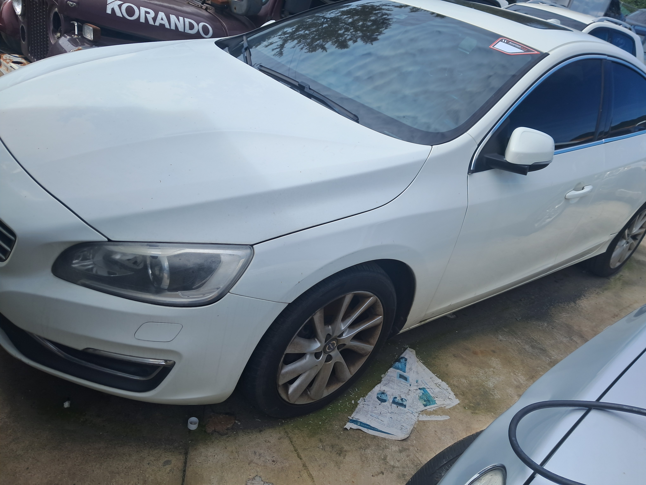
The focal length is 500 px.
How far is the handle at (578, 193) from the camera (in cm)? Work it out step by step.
Endpoints: (564, 197), (592, 188)
Real size ≈ 14.2 cm
Size in the image = √((592 − 564)² + (197 − 188)²) = 29 px
Depth = focal length × real size ÷ size in the image = 500 × 14.2 ÷ 29 = 244.8 cm
